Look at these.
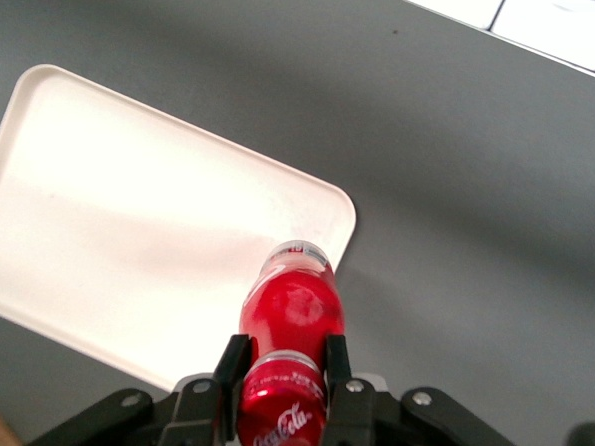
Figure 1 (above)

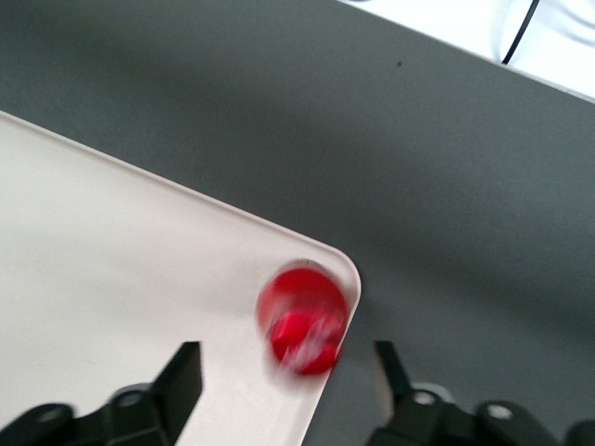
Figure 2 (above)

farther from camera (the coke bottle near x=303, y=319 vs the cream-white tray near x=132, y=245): cream-white tray
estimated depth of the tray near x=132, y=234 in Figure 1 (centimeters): 41.1
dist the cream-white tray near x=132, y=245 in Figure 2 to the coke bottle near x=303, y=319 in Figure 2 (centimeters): 20.6
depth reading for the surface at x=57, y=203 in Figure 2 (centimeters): 32.1
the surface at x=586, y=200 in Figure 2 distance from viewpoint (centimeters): 33.2
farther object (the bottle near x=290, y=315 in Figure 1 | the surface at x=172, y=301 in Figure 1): surface at x=172, y=301 in Figure 1
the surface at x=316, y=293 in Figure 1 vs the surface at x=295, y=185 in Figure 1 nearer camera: surface at x=316, y=293 in Figure 1
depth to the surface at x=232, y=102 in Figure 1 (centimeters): 40.1
